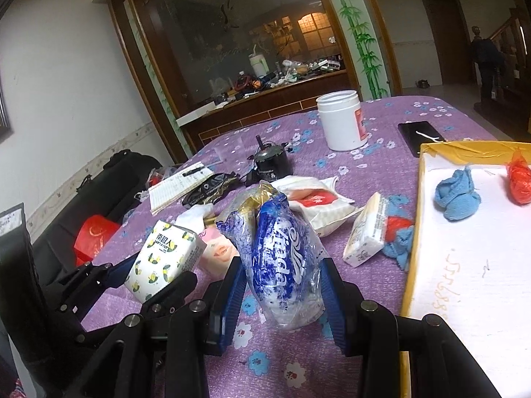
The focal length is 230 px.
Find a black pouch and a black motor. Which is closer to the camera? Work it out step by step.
Black pouch: pixel (209, 189), depth ≈ 42.1 cm
Black motor: pixel (271, 163), depth ≈ 37.6 cm
Compare the depths: 37.6 < 42.1
Closer to the camera: black motor
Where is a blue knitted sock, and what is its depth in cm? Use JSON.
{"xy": [457, 198], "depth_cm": 18.1}
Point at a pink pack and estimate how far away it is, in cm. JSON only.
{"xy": [218, 251], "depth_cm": 23.9}
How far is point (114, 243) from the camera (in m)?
0.438
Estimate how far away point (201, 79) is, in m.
1.435
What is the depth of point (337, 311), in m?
0.079
